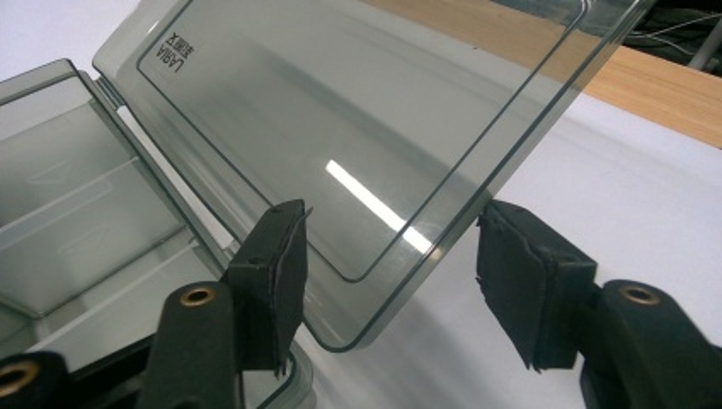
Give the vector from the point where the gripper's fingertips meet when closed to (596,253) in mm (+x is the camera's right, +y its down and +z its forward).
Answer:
(82, 12, 29)

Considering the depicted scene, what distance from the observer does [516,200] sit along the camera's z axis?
0.160 meters

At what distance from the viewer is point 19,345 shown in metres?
0.132

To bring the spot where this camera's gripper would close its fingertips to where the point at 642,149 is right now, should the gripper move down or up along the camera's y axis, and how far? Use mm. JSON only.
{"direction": "up", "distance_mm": 33}

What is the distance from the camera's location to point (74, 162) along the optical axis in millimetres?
159

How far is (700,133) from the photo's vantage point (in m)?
0.201

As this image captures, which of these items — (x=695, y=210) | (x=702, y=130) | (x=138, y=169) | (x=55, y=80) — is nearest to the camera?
(x=138, y=169)

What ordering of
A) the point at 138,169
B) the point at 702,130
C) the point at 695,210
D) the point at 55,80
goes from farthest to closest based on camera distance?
the point at 702,130 > the point at 55,80 > the point at 695,210 > the point at 138,169

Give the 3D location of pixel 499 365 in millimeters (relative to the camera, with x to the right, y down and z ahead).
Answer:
(46, 53, 120)

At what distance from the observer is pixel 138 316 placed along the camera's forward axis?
4.10 inches

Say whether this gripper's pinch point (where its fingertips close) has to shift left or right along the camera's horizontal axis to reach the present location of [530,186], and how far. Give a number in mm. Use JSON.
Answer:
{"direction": "right", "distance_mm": 67}

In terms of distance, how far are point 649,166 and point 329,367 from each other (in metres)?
0.164

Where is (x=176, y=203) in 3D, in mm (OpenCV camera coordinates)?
(-57, 0, 114)

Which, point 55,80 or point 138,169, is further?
point 55,80

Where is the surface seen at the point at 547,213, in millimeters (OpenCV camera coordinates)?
(78, 4, 155)

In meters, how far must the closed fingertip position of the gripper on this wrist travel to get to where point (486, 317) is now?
0.052

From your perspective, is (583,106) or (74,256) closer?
(74,256)

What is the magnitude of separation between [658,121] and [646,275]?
123 mm

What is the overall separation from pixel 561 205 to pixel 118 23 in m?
0.345

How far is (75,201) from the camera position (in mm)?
122

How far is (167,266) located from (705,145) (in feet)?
0.751

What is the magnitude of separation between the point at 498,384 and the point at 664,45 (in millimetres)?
1708

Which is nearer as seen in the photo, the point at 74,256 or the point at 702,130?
the point at 74,256

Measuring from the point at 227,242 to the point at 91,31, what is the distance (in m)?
0.260

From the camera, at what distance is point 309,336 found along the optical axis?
5.00 inches

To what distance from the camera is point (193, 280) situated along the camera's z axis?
3.93 inches

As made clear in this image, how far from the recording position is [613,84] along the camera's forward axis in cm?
23.2
